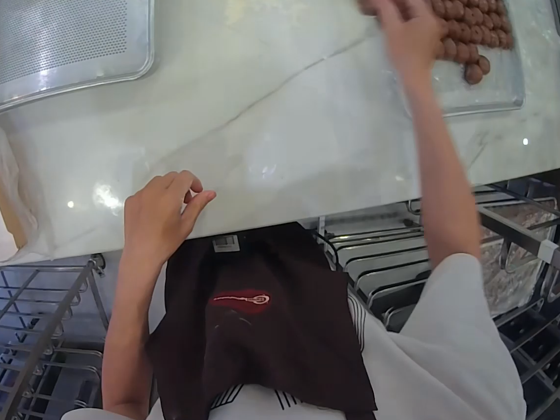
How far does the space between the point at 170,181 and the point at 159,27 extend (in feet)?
0.81

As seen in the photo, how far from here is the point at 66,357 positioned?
1.39m

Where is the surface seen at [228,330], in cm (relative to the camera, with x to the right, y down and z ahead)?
(-5.1, 12.3, 28.8)

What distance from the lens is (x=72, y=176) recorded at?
1.315ft

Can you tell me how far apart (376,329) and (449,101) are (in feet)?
1.41

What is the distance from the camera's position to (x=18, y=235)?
1.103ft

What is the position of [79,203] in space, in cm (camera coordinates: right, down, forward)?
(-32.2, -1.0, 41.1)

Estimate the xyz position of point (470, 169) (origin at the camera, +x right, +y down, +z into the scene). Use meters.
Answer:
(0.421, -0.087, 0.566)

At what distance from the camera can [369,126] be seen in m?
0.48

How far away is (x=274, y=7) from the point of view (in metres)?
0.39

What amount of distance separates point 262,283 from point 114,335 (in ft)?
0.68

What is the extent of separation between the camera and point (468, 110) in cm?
49.0

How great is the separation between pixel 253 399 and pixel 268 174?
0.33 metres

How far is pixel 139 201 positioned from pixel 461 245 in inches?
15.33

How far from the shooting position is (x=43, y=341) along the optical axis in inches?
27.66

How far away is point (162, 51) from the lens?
37.4 centimetres

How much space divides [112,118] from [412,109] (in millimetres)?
421

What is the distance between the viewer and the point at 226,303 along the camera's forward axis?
1.146ft
